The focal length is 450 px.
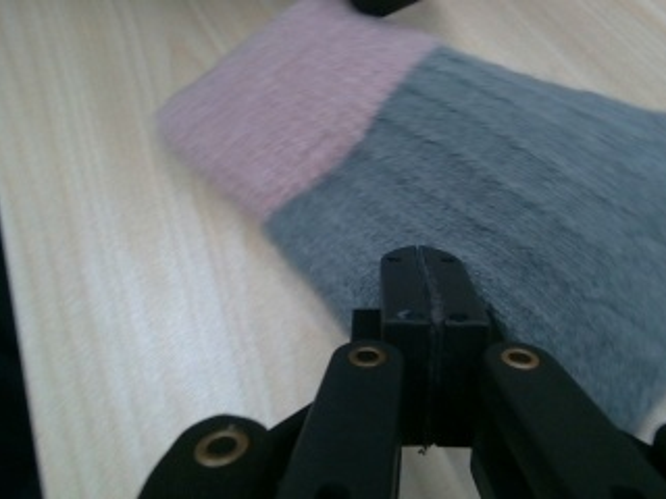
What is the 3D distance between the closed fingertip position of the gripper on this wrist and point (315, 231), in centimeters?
2.7

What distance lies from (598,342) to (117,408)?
0.375 feet

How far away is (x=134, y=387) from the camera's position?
0.392 ft

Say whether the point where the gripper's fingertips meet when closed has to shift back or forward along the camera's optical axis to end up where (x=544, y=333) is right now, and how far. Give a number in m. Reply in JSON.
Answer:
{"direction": "back", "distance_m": 0.021}

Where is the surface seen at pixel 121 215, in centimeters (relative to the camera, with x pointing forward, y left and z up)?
(14.2, 6.3, 1.0)

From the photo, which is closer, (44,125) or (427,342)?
(427,342)

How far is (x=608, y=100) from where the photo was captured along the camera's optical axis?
0.14m

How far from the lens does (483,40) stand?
153 millimetres

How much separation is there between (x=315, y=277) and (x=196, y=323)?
34 millimetres

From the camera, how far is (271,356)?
11.8 centimetres

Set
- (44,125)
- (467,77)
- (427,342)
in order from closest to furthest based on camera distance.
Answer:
1. (427,342)
2. (467,77)
3. (44,125)

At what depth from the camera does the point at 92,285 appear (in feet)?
0.44

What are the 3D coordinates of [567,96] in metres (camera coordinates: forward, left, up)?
(0.138, -0.075, 0.049)

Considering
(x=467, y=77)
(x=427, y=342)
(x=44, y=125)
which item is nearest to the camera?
(x=427, y=342)

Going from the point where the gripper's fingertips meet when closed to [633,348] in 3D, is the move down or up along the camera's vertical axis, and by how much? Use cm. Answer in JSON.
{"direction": "down", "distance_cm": 1.8}

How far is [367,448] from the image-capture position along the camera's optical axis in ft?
0.17

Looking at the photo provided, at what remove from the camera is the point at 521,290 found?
3.72 inches

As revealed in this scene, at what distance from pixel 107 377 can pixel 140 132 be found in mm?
80

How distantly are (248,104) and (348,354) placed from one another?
10.9 centimetres

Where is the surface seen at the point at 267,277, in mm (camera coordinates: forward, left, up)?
(127, 18, -8)

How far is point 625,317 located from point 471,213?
0.156ft

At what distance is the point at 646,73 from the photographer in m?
0.14

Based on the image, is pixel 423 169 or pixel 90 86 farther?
pixel 90 86

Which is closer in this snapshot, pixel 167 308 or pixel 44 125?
pixel 167 308

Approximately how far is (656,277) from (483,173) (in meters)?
0.05

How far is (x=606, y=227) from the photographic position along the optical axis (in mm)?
105

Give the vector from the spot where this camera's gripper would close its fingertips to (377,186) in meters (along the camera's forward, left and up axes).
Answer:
(0.007, 0.007, 0.023)
